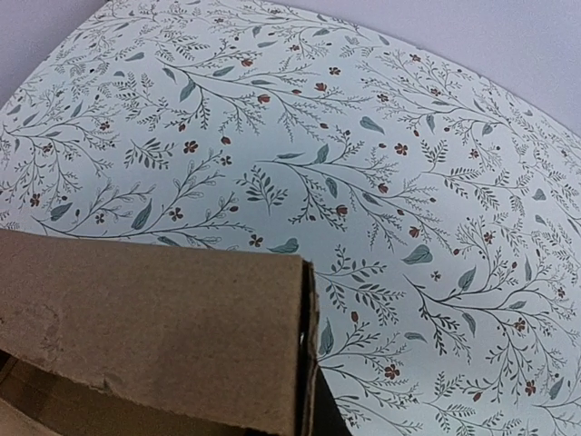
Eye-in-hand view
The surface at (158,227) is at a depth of 0.281 meters.
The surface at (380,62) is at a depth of 0.397 meters.
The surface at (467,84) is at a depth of 0.399 meters.
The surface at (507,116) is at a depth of 0.381 meters.
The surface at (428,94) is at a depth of 0.378 meters.
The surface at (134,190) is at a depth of 0.295 meters.
